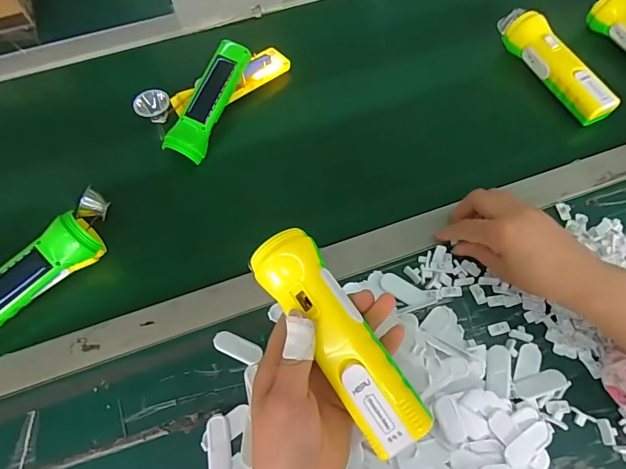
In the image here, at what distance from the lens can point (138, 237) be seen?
0.510 meters

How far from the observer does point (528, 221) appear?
0.345m

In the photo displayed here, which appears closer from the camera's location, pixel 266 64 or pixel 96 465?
pixel 96 465

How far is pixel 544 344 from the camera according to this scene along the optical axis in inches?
15.17

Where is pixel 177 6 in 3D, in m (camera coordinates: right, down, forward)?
(-0.205, -0.346, 0.617)

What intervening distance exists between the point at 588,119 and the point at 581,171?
0.233 feet

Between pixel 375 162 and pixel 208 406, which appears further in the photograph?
pixel 375 162

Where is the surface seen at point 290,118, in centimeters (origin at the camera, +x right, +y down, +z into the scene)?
(-3.6, -18.7, 66.0)

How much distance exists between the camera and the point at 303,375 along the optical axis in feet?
0.864

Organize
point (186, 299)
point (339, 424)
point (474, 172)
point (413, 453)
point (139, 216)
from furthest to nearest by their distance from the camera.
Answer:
point (474, 172) > point (139, 216) > point (186, 299) > point (413, 453) > point (339, 424)

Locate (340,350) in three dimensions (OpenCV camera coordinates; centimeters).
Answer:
(1.8, 7.8, 27.4)

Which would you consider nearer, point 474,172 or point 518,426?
point 518,426

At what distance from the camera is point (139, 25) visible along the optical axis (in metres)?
0.619

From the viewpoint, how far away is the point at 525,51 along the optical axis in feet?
1.737

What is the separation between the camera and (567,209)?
1.443ft

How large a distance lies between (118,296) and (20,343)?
103 millimetres

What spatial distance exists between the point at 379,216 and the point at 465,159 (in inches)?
6.43

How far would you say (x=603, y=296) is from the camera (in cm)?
32.5

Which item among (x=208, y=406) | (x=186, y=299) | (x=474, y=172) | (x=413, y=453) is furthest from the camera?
(x=474, y=172)

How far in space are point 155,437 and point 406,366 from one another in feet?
0.751

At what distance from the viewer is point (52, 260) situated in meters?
0.397

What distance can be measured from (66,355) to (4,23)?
491 mm

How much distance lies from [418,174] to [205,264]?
36.7 centimetres
